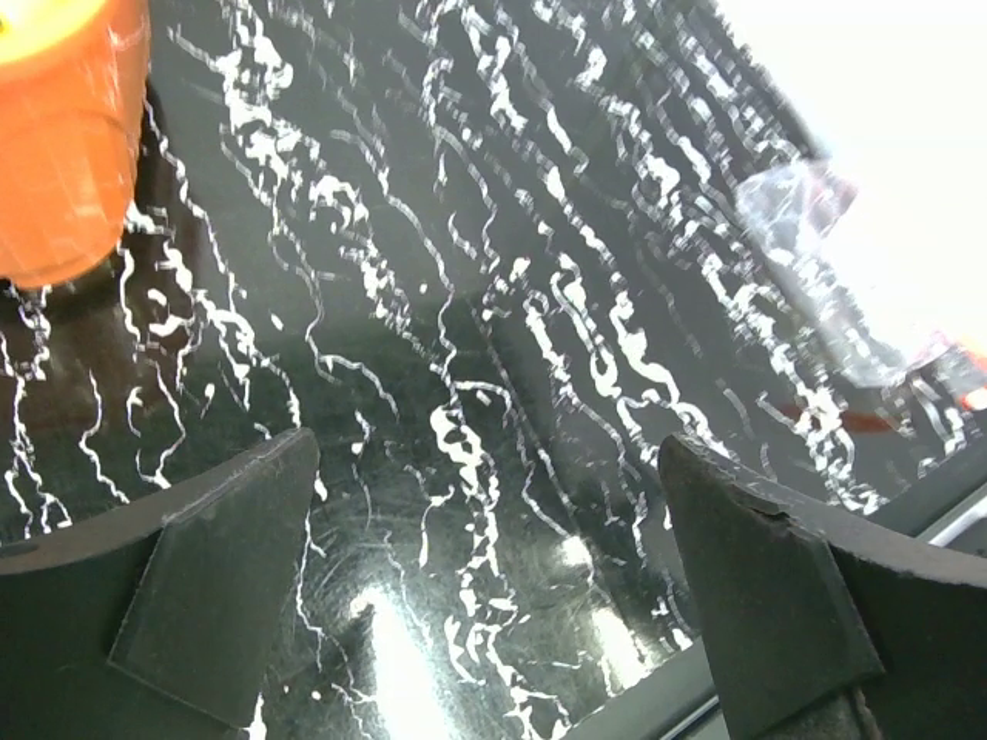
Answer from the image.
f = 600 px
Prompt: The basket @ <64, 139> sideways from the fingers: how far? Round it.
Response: My estimate is 0.19m left.

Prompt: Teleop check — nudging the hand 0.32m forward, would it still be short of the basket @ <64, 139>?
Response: No

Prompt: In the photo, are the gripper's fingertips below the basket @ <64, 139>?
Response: Yes.

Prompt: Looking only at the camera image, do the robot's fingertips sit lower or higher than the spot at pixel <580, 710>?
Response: In the camera image, the robot's fingertips appear higher than the spot at pixel <580, 710>.

